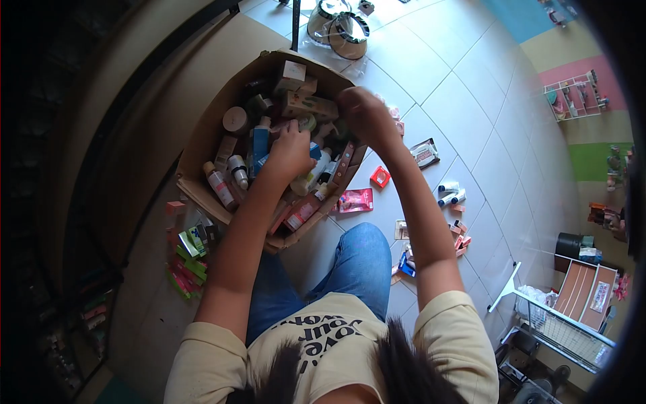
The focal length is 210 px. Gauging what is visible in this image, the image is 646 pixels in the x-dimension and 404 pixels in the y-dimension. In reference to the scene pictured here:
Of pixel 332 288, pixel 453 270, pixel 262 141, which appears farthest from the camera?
pixel 332 288

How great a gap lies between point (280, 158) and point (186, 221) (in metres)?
0.532

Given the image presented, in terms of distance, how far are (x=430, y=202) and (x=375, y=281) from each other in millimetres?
282

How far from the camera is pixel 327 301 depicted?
42.7cm

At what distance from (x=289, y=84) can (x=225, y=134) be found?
0.668ft

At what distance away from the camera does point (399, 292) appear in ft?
2.397

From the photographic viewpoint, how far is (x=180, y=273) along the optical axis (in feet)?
2.054

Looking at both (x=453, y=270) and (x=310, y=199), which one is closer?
(x=453, y=270)

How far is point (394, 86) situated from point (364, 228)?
590 millimetres

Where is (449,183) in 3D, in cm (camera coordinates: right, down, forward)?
(53.6, -11.0, 76.9)

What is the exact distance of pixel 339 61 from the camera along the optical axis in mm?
676

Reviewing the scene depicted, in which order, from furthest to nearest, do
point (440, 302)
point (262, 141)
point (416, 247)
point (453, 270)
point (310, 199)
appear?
point (310, 199), point (262, 141), point (416, 247), point (453, 270), point (440, 302)

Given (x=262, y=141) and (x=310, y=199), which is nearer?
(x=262, y=141)

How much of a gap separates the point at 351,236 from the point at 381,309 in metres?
0.240

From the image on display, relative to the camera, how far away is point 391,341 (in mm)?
179

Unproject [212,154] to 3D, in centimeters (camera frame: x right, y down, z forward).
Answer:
(-27.2, -13.3, 43.9)

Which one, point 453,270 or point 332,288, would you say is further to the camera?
point 332,288

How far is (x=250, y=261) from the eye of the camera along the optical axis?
0.306m

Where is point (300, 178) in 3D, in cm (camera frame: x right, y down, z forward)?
(-4.9, -6.2, 41.3)

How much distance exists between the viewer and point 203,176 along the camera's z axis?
0.432m

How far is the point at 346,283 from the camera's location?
0.507 metres

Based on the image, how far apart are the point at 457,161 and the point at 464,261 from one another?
484 mm

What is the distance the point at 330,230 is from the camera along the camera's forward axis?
71.9 centimetres
